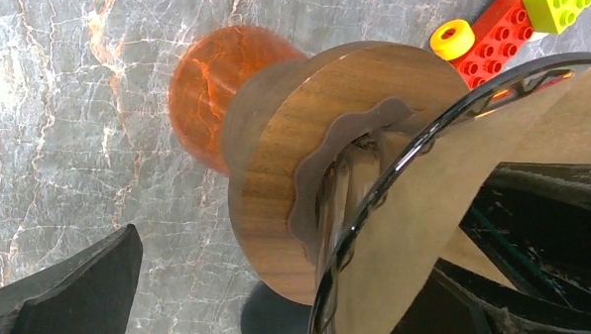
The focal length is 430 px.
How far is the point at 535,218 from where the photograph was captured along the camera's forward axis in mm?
99

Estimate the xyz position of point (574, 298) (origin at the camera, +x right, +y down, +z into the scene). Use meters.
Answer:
(0.061, 0.029, 0.099)

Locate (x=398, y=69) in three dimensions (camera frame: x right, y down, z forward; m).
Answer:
(0.032, -0.030, 0.140)

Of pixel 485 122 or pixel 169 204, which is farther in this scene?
pixel 169 204

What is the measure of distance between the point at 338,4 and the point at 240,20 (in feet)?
0.219

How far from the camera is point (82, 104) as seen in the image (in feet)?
0.753

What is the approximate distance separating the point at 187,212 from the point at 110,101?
0.089 m

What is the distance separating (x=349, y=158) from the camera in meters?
0.135

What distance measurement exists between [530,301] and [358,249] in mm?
34

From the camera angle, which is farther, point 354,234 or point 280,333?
point 280,333

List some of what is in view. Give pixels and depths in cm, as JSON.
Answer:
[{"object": "filter", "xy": [434, 195], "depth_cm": 7.9}, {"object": "collar", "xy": [305, 145], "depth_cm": 13.5}]

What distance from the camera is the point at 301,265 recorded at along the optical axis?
0.494ft

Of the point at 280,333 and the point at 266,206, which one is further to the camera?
the point at 280,333

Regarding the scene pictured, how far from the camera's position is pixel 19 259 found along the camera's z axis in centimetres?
24.1

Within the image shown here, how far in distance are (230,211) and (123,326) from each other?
4.9 cm

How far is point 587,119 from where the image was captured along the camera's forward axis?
98mm

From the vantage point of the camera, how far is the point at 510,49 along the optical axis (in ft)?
1.052

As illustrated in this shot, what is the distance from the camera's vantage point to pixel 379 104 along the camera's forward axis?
0.141m
